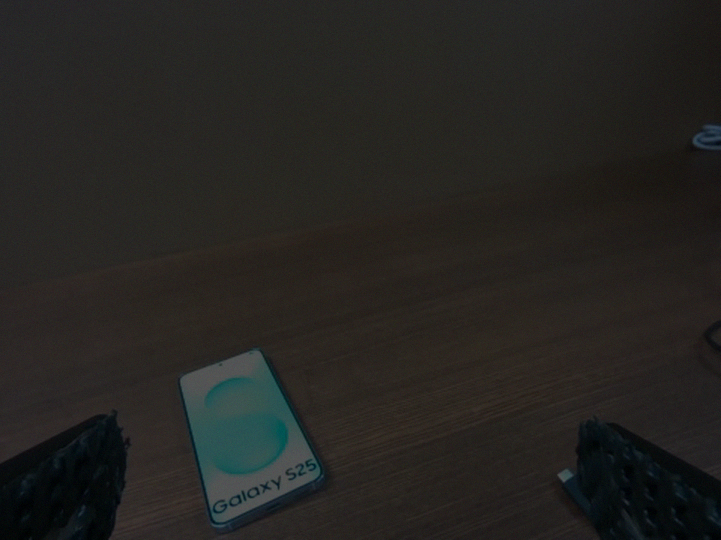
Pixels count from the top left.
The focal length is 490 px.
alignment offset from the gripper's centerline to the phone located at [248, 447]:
2.9 in left, 6.6 in down.
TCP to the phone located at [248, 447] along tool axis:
6.3 in.
